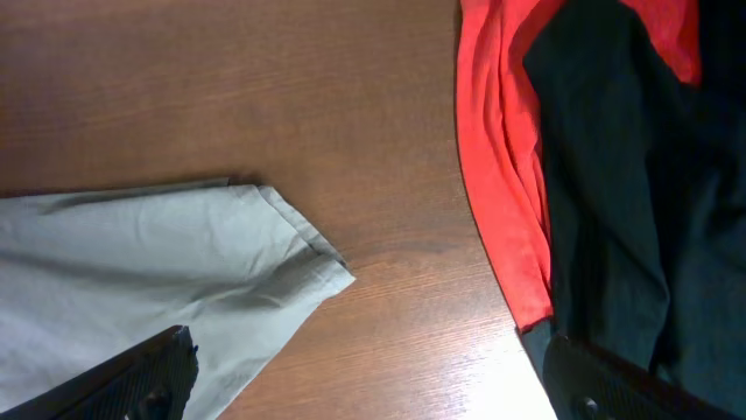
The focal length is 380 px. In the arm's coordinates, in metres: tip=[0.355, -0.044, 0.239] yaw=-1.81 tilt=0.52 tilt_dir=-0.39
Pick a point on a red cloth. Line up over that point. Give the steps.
Red cloth: at (504, 23)
Spot straight below the gripper: (347, 269)
Error right in the image: about 0.145 m
Error up in the image: about 0.232 m
Image right, in the arm's axes = (cos(yaw), sin(yaw)) = (cos(-1.81), sin(-1.81)) = (-0.237, -0.972)
Image up, in the arm's axes = (-sin(yaw), cos(yaw)) = (0.972, -0.237)
Move = error right * image right + error up * image up = 0.145 * (-0.237, -0.972) + 0.232 * (0.972, -0.237) = (0.191, -0.196) m
Goal = tip + move = (0.355, -0.044) + (0.191, -0.196) = (0.546, -0.240) m
Distance to move = sqrt(0.191^2 + (-0.196)^2) = 0.274 m
Lined up before the move (within 0.02 m)? 0.274 >= 0.02, so no
